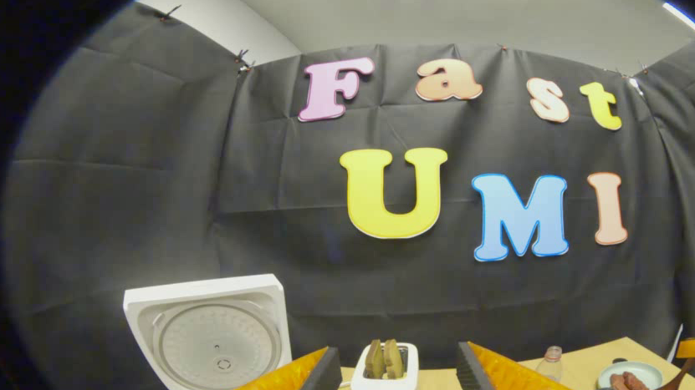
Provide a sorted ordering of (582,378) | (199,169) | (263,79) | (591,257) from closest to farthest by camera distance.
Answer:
(582,378) < (591,257) < (199,169) < (263,79)

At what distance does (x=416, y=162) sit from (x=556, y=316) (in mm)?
819

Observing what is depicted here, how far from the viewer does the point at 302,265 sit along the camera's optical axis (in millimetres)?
895

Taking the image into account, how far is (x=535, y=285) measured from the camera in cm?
68.6

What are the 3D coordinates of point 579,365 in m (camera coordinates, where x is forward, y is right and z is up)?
(0.410, 0.688, -0.569)

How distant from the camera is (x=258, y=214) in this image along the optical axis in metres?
0.96

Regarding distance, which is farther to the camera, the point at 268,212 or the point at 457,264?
the point at 268,212

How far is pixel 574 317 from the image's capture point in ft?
2.00

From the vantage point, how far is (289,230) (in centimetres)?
92.6

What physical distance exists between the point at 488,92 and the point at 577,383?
117.0 centimetres

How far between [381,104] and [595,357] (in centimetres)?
127.9

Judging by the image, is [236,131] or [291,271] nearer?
[291,271]

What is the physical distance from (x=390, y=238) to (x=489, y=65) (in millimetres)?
902

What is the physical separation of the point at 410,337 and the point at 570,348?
0.67 metres

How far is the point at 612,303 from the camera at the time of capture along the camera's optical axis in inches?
22.36

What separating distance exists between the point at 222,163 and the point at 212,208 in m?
0.22

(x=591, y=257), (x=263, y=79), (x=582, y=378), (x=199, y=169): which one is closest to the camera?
(x=582, y=378)

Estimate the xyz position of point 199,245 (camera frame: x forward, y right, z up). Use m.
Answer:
(0.886, -0.569, -0.189)

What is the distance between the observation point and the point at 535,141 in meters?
0.78

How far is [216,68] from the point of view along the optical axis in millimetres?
1013

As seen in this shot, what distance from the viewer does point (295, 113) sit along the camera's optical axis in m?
1.03

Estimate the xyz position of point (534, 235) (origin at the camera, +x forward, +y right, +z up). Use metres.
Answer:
(0.733, 0.625, -0.135)

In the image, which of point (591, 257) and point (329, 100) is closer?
point (591, 257)
